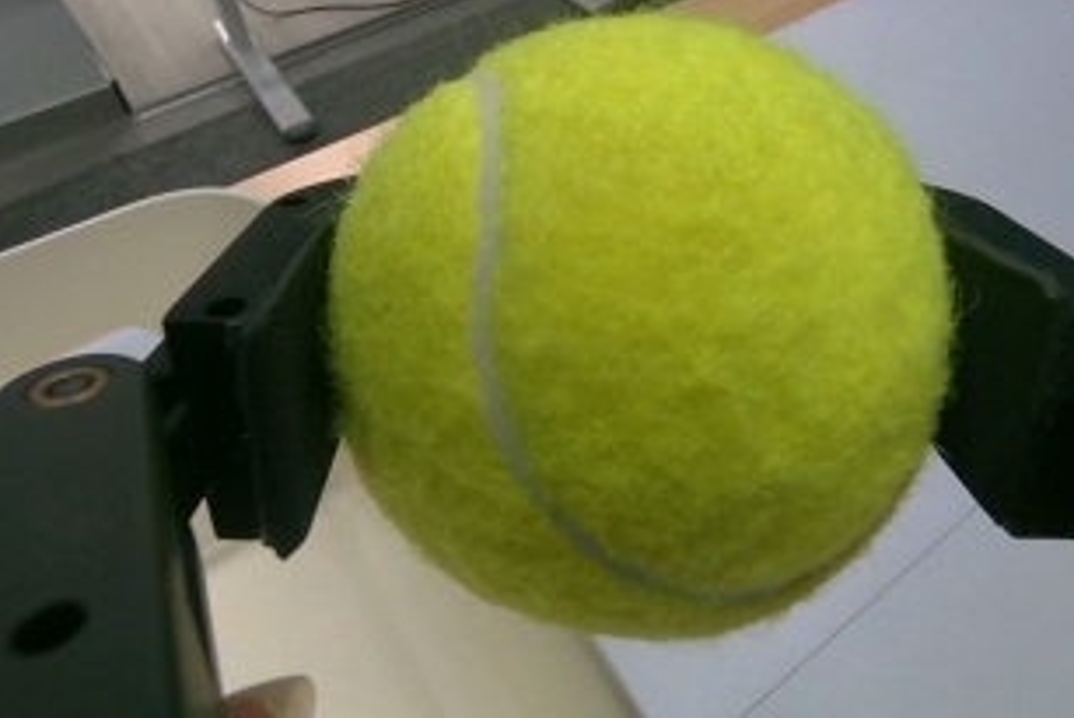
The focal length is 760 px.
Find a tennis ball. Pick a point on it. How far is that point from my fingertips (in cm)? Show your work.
Where the fingertips would meet: pixel (602, 264), depth: about 10.8 cm
Tennis ball: pixel (638, 288), depth: about 5.1 cm
Forward = object depth - fingertip depth = 5.1 - 10.8 = -5.7 cm
Right of the fingertips: about 0.0 cm
Down from the fingertips: about 0.4 cm
Straight-line distance = sqrt(forward^2 + right^2 + down^2) = sqrt((-5.7)^2 + 0.0^2 + 0.4^2) = 5.7 cm
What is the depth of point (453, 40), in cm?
180.8
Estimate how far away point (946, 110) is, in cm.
47.3
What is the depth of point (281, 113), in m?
1.55
